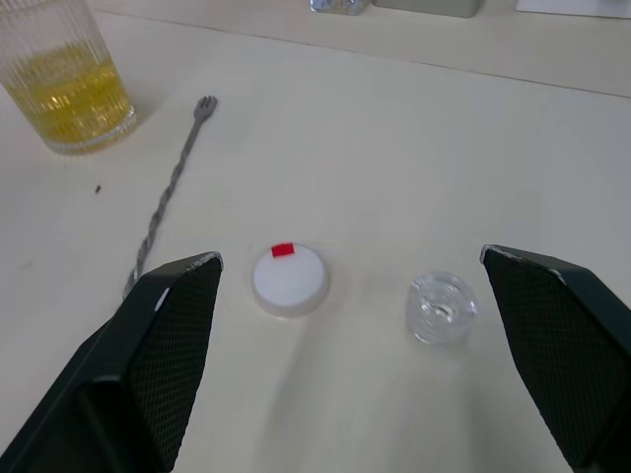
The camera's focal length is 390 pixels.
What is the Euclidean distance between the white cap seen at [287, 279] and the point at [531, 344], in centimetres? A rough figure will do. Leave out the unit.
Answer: 13
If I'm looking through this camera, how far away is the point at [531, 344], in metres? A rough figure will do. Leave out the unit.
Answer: 0.08
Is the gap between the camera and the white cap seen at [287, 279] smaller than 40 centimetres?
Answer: Yes
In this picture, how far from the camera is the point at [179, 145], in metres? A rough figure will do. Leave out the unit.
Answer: 0.28
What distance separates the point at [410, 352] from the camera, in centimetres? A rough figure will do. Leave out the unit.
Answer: 17
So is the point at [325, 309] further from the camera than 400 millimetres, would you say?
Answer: No
